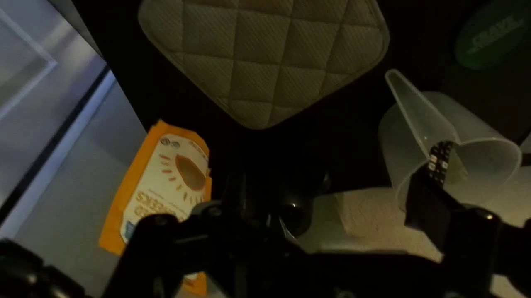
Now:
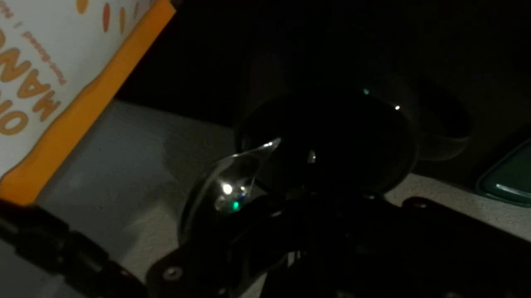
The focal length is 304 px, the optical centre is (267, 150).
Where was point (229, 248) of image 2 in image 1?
on the gripper
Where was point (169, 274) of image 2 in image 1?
on the gripper
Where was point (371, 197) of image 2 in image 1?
on the gripper
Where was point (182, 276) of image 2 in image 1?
on the gripper
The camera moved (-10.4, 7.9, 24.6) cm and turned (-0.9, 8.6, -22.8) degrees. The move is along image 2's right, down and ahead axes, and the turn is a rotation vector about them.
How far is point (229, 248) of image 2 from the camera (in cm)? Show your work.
In image 1: it moves with the camera, so can't triangulate
Depth by eye ≈ 9.4 cm
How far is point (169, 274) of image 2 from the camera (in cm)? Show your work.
In image 1: it moves with the camera, so can't triangulate
Depth by eye ≈ 8.3 cm
